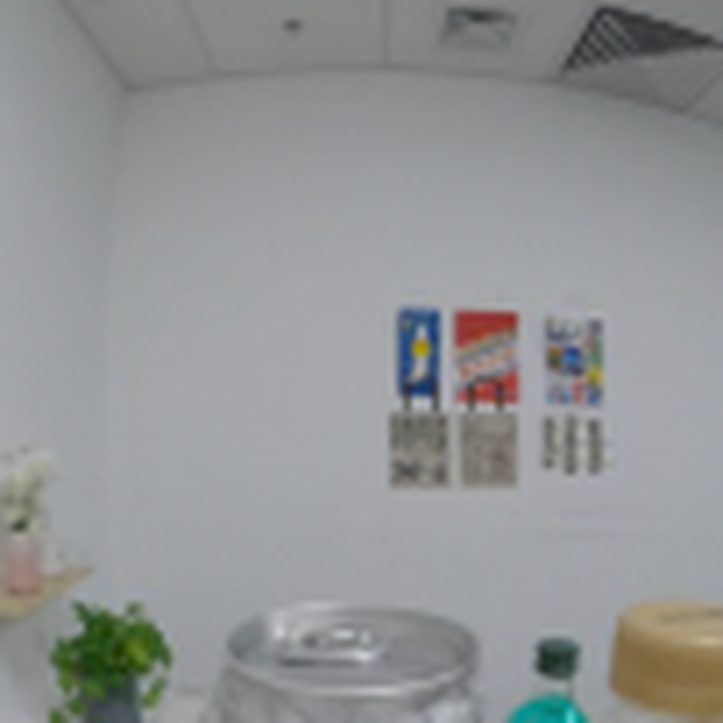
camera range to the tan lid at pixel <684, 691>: 0.10 m
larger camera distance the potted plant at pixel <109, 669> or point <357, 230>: point <357, 230>
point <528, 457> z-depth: 1.91 m
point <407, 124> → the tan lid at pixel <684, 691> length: 2.14 m
